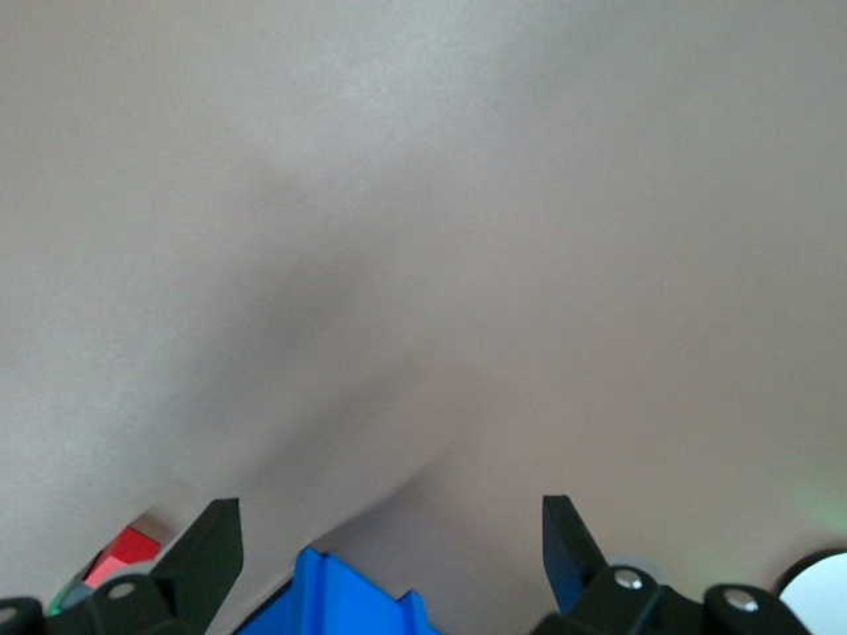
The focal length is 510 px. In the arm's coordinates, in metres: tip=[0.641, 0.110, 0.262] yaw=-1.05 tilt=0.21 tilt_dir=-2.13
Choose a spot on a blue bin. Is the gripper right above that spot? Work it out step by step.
Blue bin: at (331, 601)
Spot straight below the gripper: (375, 295)
Gap right in the picture ≈ -0.049 m
Gap up in the picture ≈ -0.244 m
Picture right, in the arm's axes = (cos(yaw), sin(yaw)) = (cos(-1.05), sin(-1.05)) = (0.498, -0.867)
Picture up, in the arm's axes = (-sin(yaw), cos(yaw)) = (0.867, 0.498)
Move = gap right * picture right + gap up * picture up = -0.049 * (0.498, -0.867) + (-0.244) * (0.867, 0.498) = (-0.236, -0.079) m
Goal = tip + move = (0.641, 0.110) + (-0.236, -0.079) = (0.405, 0.031) m
Distance to move = sqrt((-0.236)^2 + (-0.079)^2) = 0.249 m
Lined up (within 0.02 m)? 0.249 >= 0.02, so no
